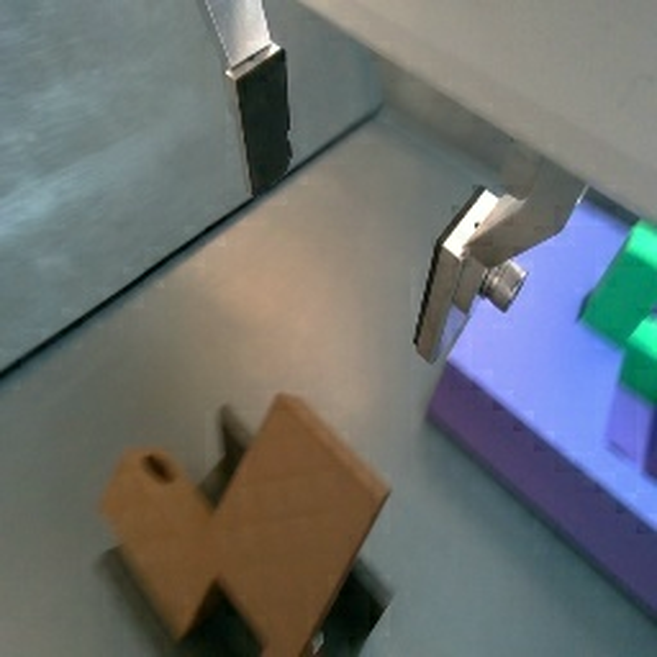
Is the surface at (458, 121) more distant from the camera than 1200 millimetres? No.
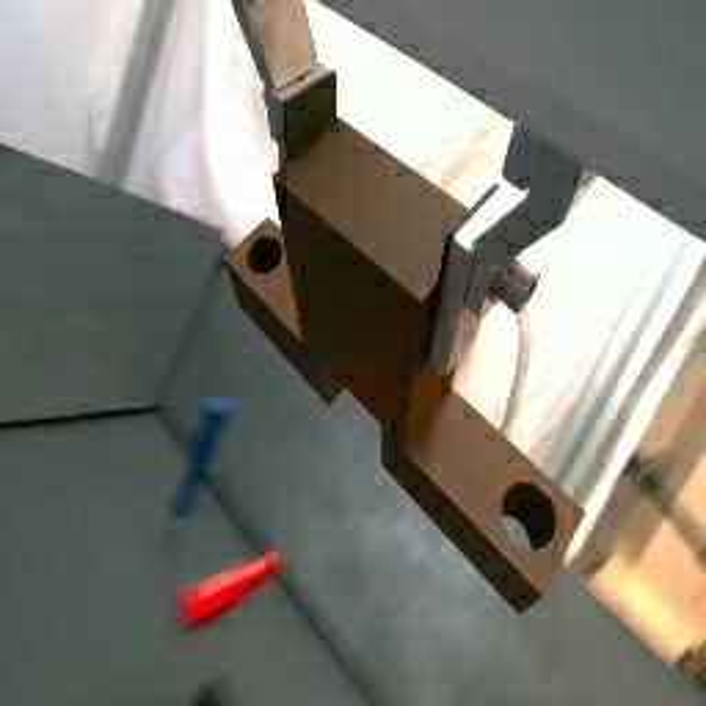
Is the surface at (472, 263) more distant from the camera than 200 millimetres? No.
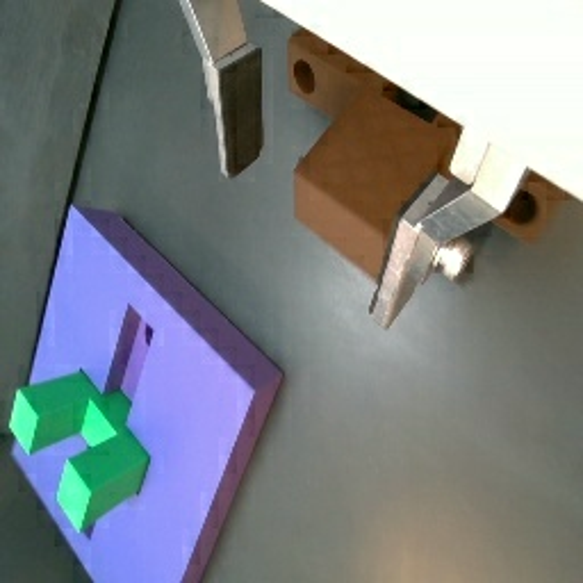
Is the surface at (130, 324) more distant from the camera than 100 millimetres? Yes.
